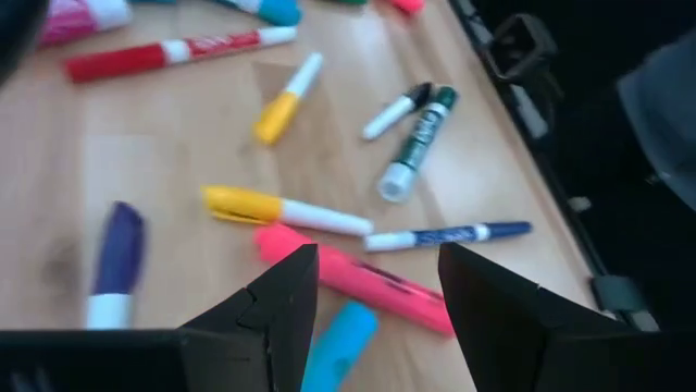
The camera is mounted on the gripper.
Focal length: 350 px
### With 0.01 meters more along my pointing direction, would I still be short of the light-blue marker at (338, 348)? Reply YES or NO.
YES.

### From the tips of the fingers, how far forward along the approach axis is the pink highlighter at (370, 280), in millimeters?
50

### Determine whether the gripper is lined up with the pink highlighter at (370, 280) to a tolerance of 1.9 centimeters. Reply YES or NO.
NO.

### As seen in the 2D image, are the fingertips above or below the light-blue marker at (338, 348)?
Above.

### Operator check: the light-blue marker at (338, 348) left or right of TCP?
left

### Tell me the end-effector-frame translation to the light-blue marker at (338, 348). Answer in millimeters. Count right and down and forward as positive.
[-15, 56, 23]

